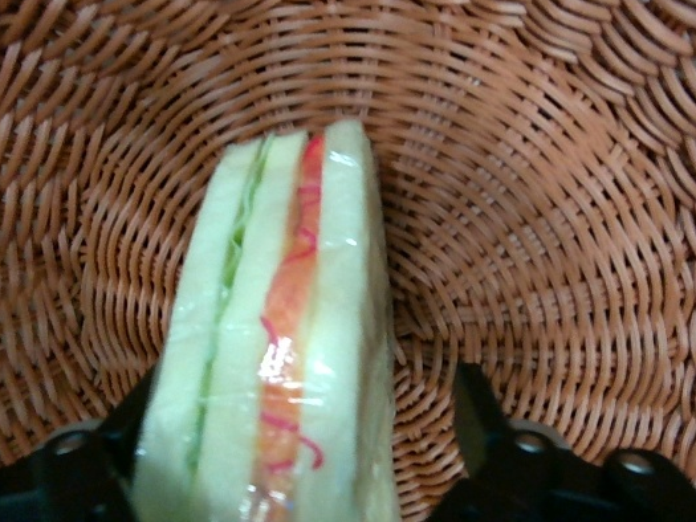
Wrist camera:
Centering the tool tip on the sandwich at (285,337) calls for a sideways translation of 0.5 cm left.
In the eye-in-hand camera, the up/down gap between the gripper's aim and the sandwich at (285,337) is 3.1 cm up.
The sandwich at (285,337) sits 11.7 cm from the camera.
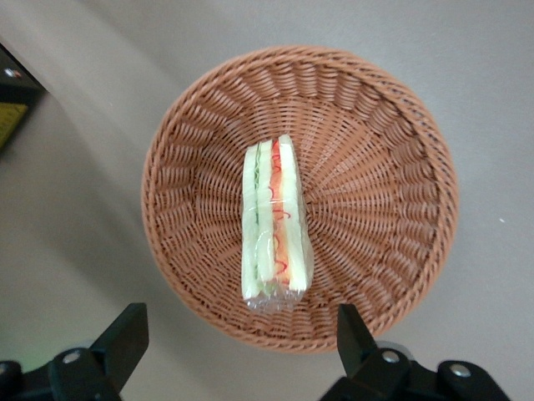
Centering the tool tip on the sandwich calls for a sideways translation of 1.7 cm right.
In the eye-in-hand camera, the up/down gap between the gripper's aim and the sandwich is 2.0 cm up.
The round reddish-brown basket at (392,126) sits 29.3 cm from the camera.
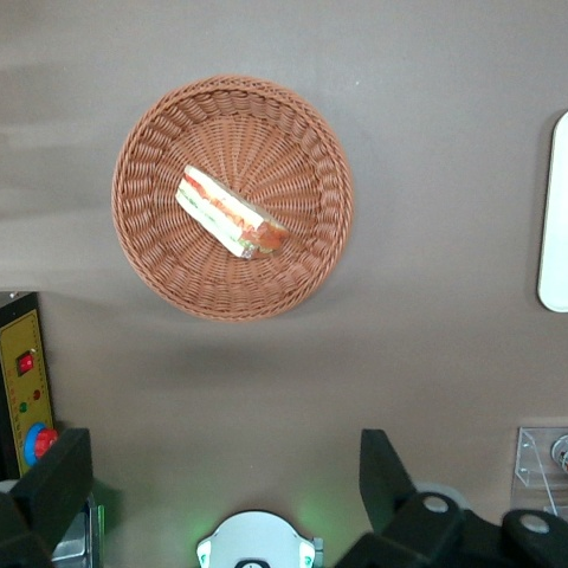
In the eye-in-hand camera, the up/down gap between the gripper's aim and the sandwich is 8.1 cm up.
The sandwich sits 51.4 cm from the camera.
